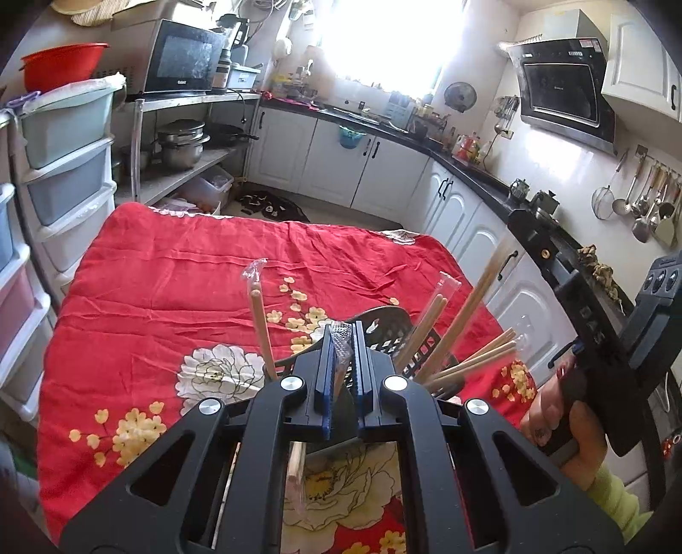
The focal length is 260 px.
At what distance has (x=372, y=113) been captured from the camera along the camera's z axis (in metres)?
1.898

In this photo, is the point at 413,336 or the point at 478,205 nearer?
the point at 413,336

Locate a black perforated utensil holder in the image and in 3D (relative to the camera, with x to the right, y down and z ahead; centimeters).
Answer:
(396, 333), at (4.9, 5.4, 22.5)

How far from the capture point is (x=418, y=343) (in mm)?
211

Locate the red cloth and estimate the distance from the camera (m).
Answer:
(192, 277), 0.353 m

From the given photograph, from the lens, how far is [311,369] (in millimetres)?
92

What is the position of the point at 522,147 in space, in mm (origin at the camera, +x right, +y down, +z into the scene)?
(1295, -885, 1380)

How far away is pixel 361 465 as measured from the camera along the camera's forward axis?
22.1cm

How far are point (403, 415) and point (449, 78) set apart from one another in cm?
256.1

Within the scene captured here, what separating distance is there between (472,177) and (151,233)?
1.350 m

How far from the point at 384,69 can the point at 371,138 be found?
89.3 cm

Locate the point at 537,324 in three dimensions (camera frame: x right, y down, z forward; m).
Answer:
(0.568, 0.154, 0.592)

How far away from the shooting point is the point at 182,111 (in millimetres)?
1155

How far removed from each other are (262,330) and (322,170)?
1.790 meters

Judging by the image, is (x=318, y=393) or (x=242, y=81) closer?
(x=318, y=393)

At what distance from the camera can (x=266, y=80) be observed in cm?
161.2

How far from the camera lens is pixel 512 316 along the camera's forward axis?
0.704m

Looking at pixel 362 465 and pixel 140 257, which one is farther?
pixel 140 257

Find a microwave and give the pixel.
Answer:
[179,59]

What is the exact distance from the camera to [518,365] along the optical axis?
399 millimetres
